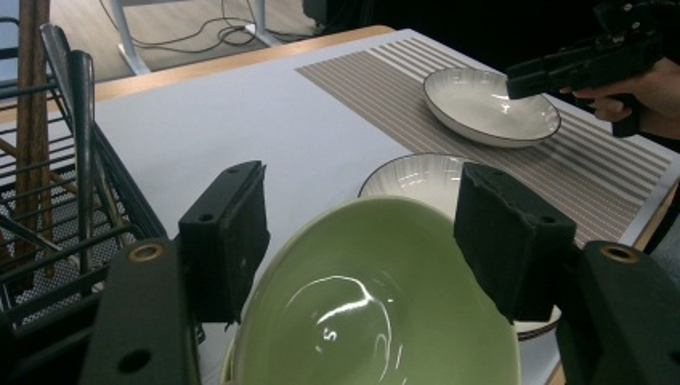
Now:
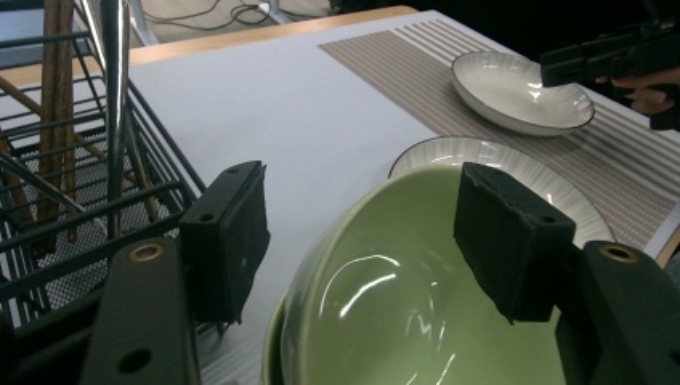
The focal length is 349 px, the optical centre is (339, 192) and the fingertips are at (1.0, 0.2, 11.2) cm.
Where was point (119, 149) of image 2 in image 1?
[88, 189]
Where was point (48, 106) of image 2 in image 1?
[24, 148]
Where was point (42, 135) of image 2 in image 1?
[18, 177]
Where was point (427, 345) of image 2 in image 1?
[385, 362]
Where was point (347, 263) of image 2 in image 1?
[307, 287]
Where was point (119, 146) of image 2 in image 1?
[88, 186]
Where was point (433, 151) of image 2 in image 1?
[403, 169]
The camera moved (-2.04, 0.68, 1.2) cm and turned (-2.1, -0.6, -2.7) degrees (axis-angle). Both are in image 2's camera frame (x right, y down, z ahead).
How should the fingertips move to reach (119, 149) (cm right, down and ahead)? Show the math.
In image 1: (88, 189)
Lens distortion: small
Without the rotation = (88, 189) rotated by (2.1, 0.6, 2.7) degrees = (94, 165)
Parallax in x = 94 − 119 = -25 px
Pixels from centre = 94 − 339 = -245 px
Depth = (focal length × move right − pixels from centre × move ahead) / parallax = (349 × (-2.04) − (-245) × 1.2) / (-25) = (-711.96 − (-294)) / (-25) = -417.96 / (-25) = 16.7 cm
Right of the camera = (x − centre x) × depth / focal length = (119 − 339) × 16.7 / 349 = -10.5 cm
Down from the camera = (y − centre y) × depth / focal length = (149 − 192) × 16.7 / 349 = -2.1 cm
From the fingertips = (right, down, depth) − fingertips = (-10.5, -2.1, 16.7) − (1.0, 0.2, 11.2) = (-11.5, -2.3, 5.5) cm
Between the fingers? no
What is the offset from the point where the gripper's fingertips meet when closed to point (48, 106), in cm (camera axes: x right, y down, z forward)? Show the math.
In image 1: (24, 148)
Lens distortion: small
Without the rotation = (24, 148) rotated by (2.1, 0.6, 2.7) degrees = (31, 121)
Parallax in x = 31 − 48 = -17 px
Pixels from centre = 31 − 339 = -308 px
Depth = (focal length × move right − pixels from centre × move ahead) / parallax = (349 × (-2.04) − (-308) × 1.2) / (-17) = (-711.96 − (-369.6)) / (-17) = -342.36 / (-17) = 20.1 cm
Right of the camera = (x − centre x) × depth / focal length = (48 − 339) × 20.1 / 349 = -16.8 cm
Down from the camera = (y − centre y) × depth / focal length = (106 − 192) × 20.1 / 349 = -5.0 cm
From the fingertips = (right, down, depth) − fingertips = (-16.8, -5.0, 20.1) − (1.0, 0.2, 11.2) = (-17.8, -5.2, 8.9) cm
Between the fingers? no
